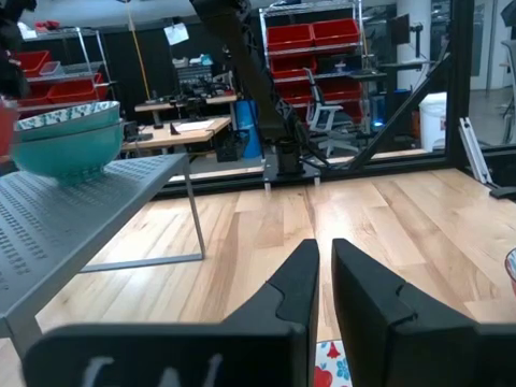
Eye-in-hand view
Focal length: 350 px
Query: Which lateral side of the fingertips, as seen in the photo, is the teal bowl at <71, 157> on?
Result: left
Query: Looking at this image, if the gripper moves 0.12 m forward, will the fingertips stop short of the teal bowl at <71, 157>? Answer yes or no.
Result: Yes.
